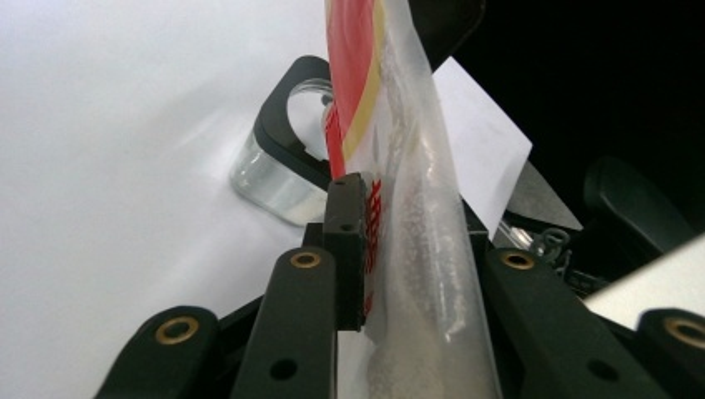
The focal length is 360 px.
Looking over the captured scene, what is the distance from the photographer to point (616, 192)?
13.12 inches

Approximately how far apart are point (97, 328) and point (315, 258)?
0.18 m

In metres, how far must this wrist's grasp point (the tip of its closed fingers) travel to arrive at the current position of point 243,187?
0.16

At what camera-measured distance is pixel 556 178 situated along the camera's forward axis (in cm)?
128.3

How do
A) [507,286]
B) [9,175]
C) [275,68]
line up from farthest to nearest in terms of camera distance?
[275,68]
[9,175]
[507,286]

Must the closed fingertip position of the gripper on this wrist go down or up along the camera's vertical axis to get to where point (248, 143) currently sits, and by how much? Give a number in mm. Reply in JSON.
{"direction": "up", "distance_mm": 35}

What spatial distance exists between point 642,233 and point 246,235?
1.115 feet

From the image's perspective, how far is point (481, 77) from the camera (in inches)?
47.17

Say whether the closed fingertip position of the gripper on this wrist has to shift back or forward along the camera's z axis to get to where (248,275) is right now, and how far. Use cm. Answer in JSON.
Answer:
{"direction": "forward", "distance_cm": 12.7}

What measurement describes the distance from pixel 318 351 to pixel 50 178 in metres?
0.23

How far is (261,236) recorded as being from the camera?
0.25 metres

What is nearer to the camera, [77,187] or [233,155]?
[77,187]

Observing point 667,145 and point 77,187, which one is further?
point 667,145

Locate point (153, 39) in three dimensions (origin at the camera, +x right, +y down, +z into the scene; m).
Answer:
(-0.146, -0.118, 0.263)

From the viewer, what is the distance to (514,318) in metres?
0.06

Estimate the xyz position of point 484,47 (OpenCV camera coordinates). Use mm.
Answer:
(412, -475, 1119)

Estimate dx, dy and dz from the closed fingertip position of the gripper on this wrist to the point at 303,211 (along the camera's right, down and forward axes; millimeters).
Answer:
(-43, 6, 133)

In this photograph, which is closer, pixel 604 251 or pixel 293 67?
pixel 293 67

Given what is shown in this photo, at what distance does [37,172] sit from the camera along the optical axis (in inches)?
7.94

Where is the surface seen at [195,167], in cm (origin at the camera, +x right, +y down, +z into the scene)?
(-10.7, -2.2, 24.6)

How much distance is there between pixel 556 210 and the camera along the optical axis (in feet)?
4.73

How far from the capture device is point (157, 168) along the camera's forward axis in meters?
0.23

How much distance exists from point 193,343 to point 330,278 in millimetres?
26

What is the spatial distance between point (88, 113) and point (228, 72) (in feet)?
0.33

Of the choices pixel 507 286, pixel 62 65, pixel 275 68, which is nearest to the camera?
pixel 507 286

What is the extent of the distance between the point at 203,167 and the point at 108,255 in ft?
0.26

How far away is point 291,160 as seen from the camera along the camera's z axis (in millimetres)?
195
